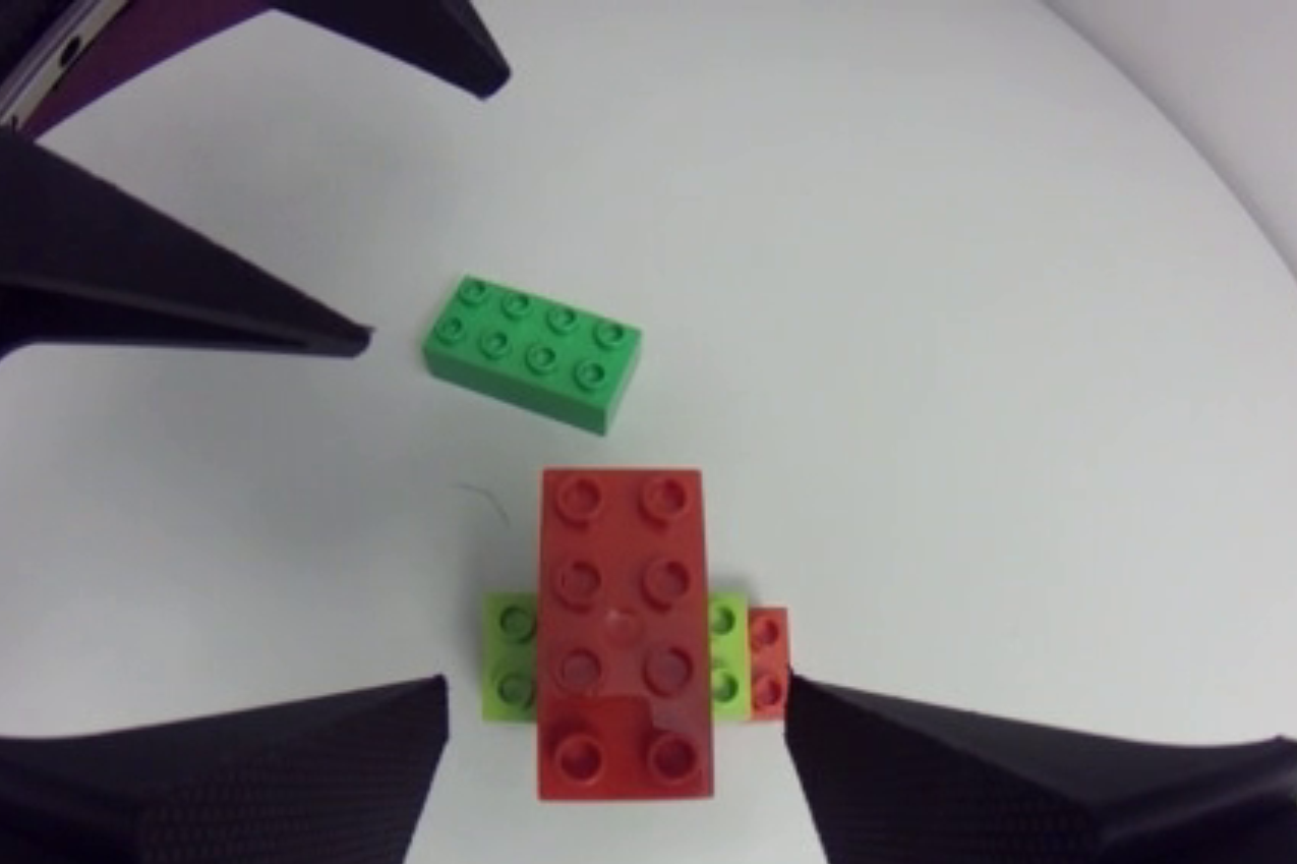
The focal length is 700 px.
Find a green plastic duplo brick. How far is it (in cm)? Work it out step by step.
Pixel: (737, 670)
Edges: (729, 593), (729, 718)
Apparent size = 718 - 593 = 125 px
True size ≈ 3.1 cm
Distance = focal length · true size / apparent size = 700 · 3.1 / 125 = 17.4 cm
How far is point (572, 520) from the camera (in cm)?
12.9
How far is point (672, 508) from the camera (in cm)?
13.1
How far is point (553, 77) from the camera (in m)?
0.287
